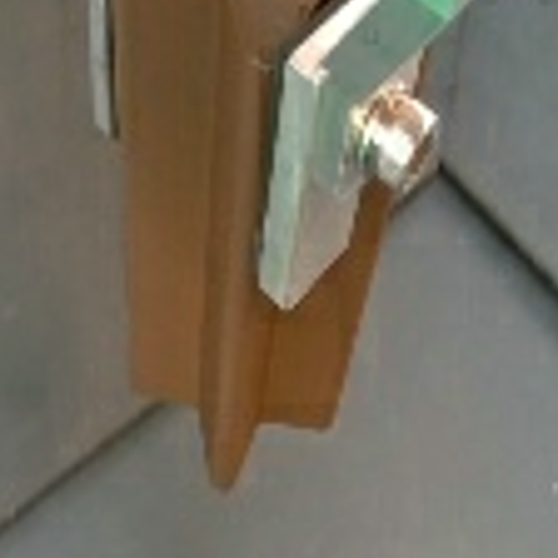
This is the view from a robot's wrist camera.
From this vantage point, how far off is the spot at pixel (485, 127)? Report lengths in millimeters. 377 millimeters
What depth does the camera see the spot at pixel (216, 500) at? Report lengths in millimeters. 293 millimeters
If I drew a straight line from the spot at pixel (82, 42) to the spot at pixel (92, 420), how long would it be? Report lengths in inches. 4.1 inches
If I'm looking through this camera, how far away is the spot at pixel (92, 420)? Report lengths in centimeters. 28.4 centimeters
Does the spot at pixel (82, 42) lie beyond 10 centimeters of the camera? yes
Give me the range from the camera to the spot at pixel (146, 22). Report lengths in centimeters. 13.3 centimeters
